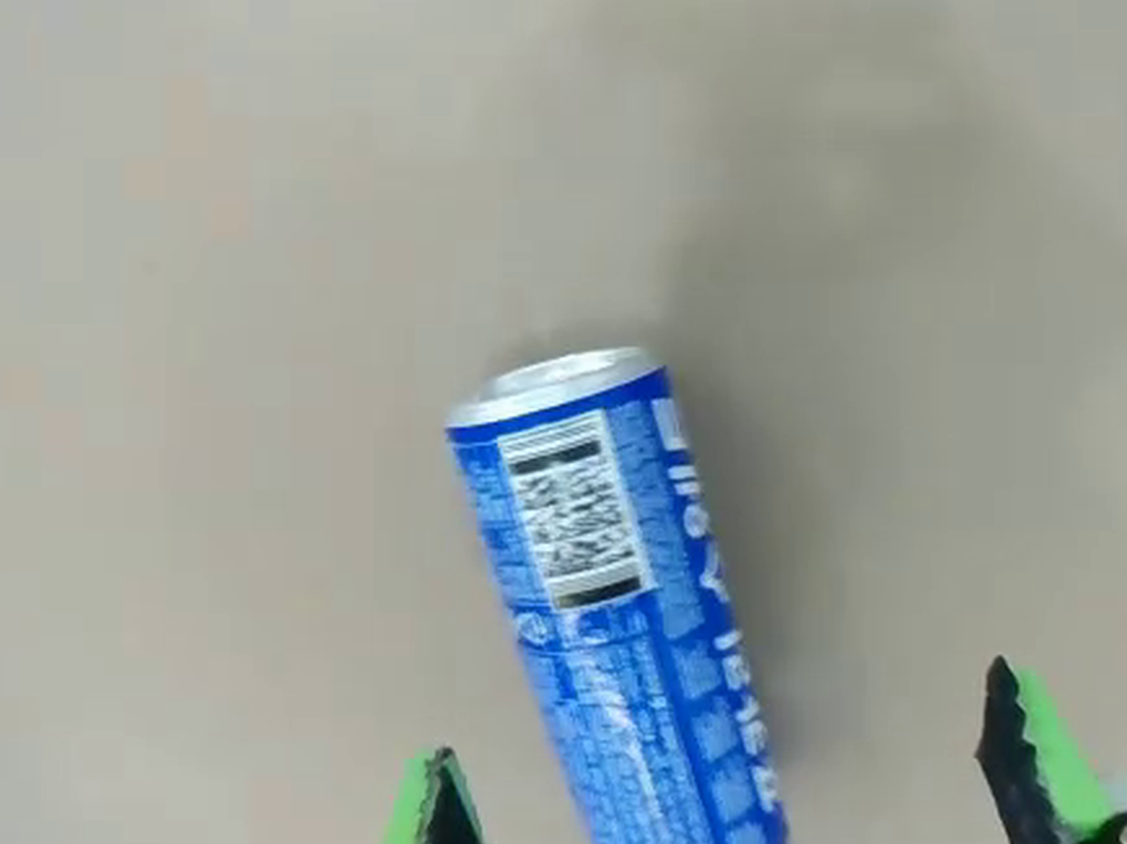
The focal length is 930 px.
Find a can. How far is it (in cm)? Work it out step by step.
Pixel: (615, 607)
Edges: (523, 665), (729, 596)
Span in pixels = √((729 - 523)² + (665 - 596)²) = 217 px
Real span ≈ 5.1 cm
Depth = focal length × real span / span in pixels = 930 × 5.1 / 217 = 21.9 cm
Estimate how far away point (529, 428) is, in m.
0.19
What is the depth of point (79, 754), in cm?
29.8
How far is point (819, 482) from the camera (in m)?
0.24
